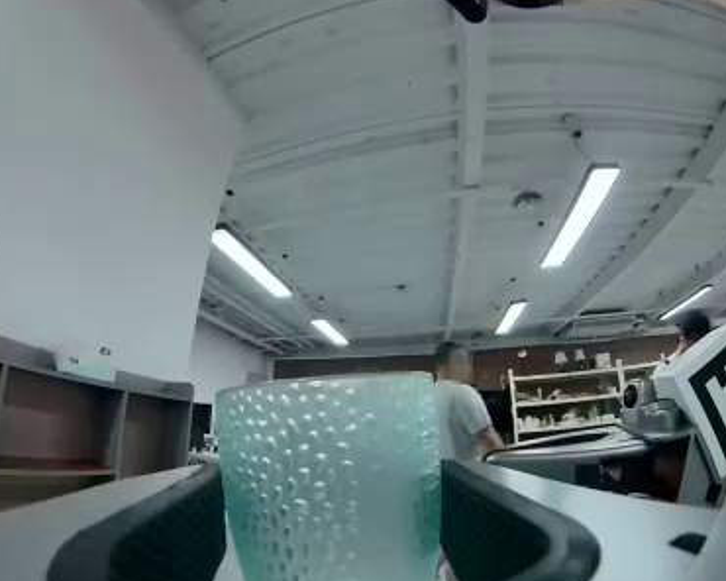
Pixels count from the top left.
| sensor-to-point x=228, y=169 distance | 140 cm |
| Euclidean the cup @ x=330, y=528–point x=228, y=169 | 165 cm |
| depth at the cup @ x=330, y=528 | 6 cm |
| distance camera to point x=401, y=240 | 288 cm |
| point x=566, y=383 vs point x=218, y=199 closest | point x=218, y=199 |
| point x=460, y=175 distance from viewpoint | 194 cm |
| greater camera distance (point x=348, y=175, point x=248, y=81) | point x=348, y=175 |
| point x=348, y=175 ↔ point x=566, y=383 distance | 472 cm |
